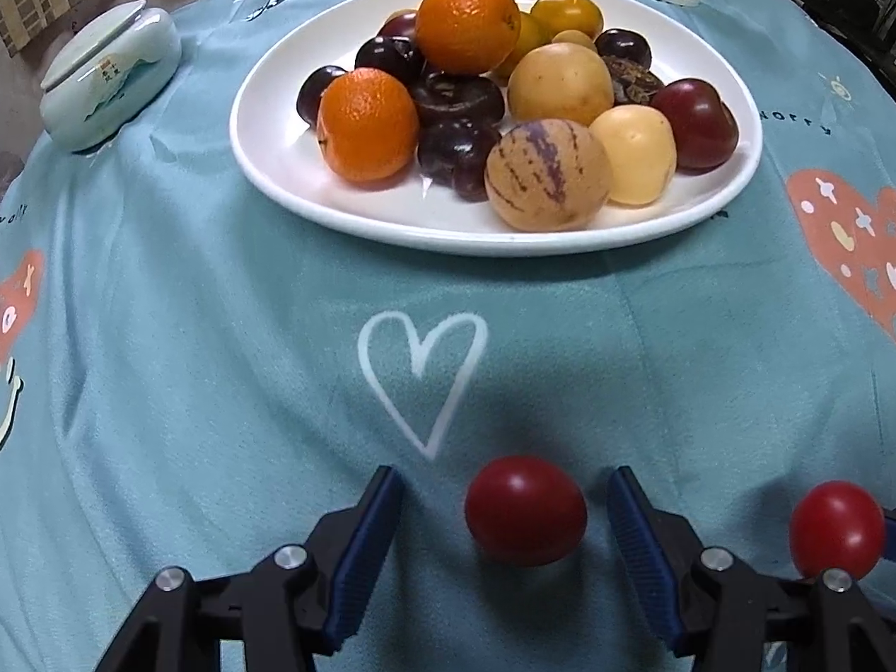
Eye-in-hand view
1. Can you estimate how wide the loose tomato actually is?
Roughly 3.2 cm.
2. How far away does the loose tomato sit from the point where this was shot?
Roughly 10.2 cm.
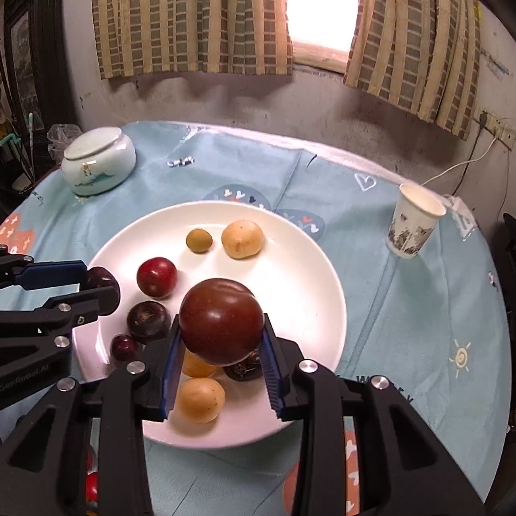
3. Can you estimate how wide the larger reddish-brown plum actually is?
Roughly 3.6 cm.
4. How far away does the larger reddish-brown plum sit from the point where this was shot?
Roughly 9.6 cm.
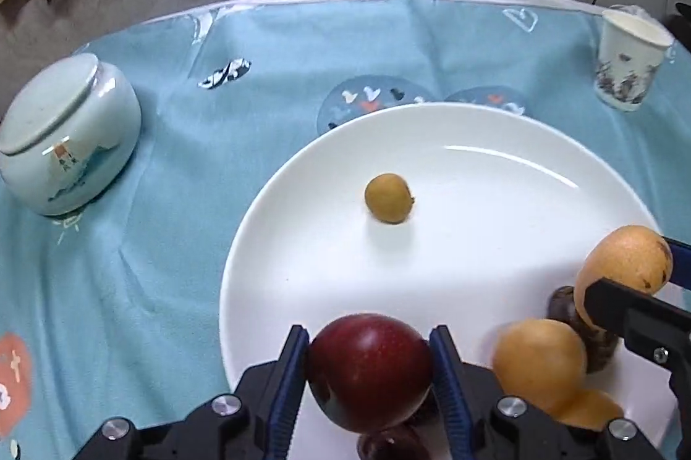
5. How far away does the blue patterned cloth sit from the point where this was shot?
Roughly 20.5 cm.
